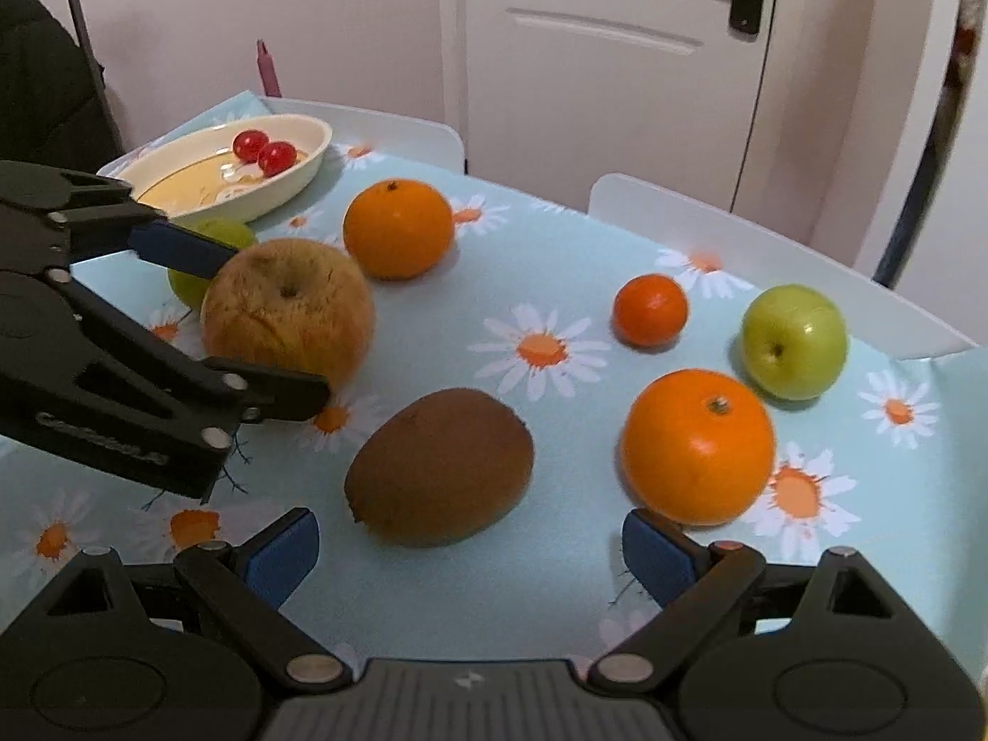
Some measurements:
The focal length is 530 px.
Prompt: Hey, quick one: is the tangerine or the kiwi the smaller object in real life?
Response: the tangerine

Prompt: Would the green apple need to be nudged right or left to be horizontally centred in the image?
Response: left

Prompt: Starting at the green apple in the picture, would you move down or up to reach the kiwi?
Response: down

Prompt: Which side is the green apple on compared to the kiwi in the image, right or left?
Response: right

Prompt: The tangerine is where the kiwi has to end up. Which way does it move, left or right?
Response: right

